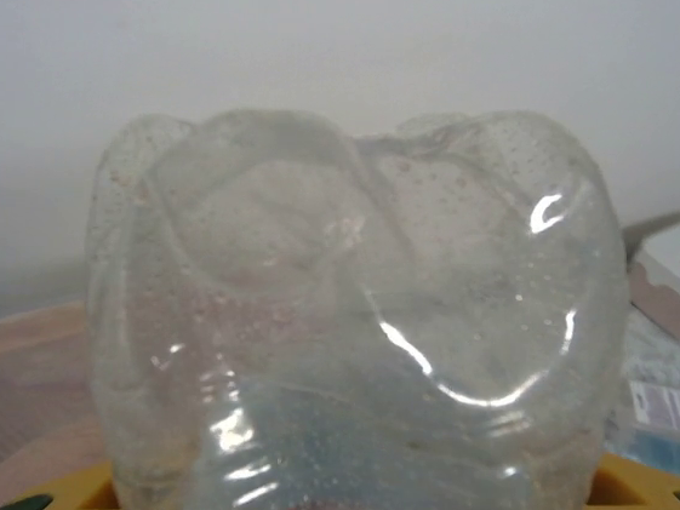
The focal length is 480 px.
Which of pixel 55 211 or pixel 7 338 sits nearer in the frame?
pixel 7 338

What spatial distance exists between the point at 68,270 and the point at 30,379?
0.27m

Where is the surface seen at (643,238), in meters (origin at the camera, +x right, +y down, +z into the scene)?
(0.486, -0.027, 0.751)

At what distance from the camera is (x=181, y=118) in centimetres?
43.7

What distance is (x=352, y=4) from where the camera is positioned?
0.41m

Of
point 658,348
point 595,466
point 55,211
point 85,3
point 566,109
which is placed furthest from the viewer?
point 658,348

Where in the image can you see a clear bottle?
(355,338)

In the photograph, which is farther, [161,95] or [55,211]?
[55,211]

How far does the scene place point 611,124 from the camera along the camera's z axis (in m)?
0.57

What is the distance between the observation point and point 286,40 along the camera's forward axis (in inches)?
16.23

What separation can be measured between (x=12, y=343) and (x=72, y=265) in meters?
0.28

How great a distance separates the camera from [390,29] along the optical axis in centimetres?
42.6

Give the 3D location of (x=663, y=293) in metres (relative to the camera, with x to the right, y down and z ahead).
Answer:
(0.418, 0.050, 0.602)

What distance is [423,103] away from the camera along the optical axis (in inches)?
19.01

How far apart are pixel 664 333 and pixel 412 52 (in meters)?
0.50

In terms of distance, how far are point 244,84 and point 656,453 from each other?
52.3 cm

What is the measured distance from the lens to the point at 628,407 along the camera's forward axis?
49.9cm

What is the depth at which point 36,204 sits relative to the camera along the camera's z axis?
0.46 metres
